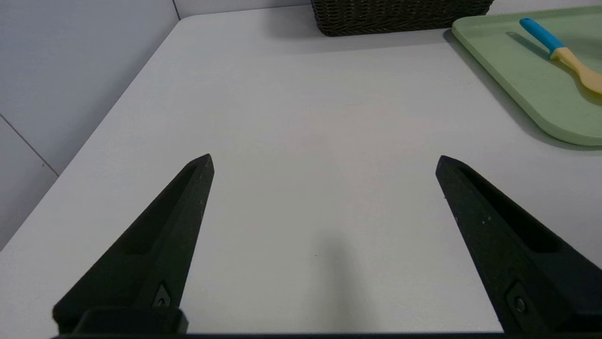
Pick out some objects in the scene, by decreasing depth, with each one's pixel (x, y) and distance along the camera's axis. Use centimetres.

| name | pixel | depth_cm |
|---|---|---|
| blue and yellow spatula | [544, 38] | 34.6 |
| green tray | [550, 92] | 29.5 |

